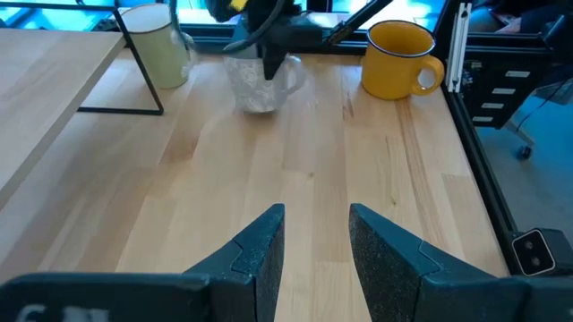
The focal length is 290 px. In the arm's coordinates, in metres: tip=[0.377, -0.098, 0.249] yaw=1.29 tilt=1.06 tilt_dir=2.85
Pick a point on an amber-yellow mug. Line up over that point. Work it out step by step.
Amber-yellow mug: pixel (400, 66)
Where the gripper would land: below the picture
Offset right in the picture ~ 0.174 m
Offset up in the picture ~ 0.372 m
Picture right, in the arm's axes = (cos(yaw), sin(yaw)) = (cos(1.29), sin(1.29)) = (0.277, 0.961)
Picture up, in the arm's axes = (-sin(yaw), cos(yaw)) = (-0.961, 0.277)
Move = offset right * picture right + offset up * picture up = 0.174 * (0.277, 0.961) + 0.372 * (-0.961, 0.277) = (-0.309, 0.270) m
Target = tip + move = (0.377, -0.098) + (-0.309, 0.270) = (0.068, 0.172) m
Length of the move = sqrt((-0.309)**2 + 0.270**2) = 0.410 m
Already lined up (within 0.02 m)? 0.410 >= 0.02, so no
